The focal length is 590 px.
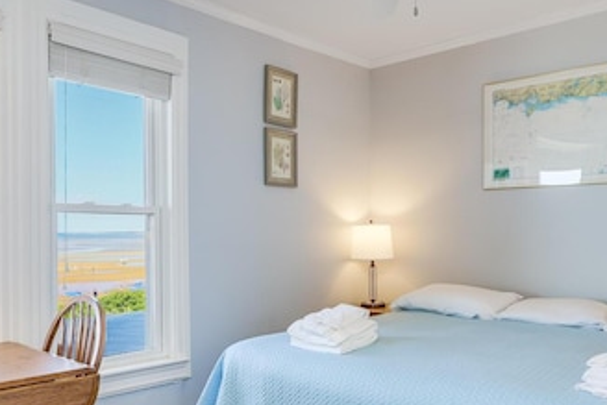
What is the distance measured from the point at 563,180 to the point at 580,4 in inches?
36.7

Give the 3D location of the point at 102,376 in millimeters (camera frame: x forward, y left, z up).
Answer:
(2563, 911, -789)

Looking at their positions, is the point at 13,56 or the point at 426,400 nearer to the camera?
the point at 426,400

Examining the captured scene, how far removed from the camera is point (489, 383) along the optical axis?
6.26 ft

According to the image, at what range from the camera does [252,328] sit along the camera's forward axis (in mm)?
3337

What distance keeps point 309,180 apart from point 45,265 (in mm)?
1818

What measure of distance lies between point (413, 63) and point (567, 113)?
106 centimetres

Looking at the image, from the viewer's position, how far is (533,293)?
3542 millimetres

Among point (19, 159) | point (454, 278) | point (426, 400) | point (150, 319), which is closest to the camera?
point (426, 400)

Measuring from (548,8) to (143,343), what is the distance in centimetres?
280

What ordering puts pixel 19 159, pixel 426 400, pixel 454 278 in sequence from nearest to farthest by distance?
pixel 426 400, pixel 19 159, pixel 454 278

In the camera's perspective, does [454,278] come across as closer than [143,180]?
No

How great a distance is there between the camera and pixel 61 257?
2587 mm

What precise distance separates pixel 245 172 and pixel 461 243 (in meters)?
1.48

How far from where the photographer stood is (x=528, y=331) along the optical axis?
9.32 feet

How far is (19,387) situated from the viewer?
5.31 ft

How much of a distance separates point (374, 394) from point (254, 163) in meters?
1.73

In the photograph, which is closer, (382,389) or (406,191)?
(382,389)

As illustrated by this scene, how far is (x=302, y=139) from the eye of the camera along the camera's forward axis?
147 inches

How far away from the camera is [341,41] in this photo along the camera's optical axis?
3839 millimetres

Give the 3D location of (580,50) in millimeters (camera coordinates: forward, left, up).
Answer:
(3443, -1496, 816)

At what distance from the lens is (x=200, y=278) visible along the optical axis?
3.06 metres

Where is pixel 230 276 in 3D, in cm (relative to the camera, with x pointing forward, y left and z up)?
(322, 41, -41)
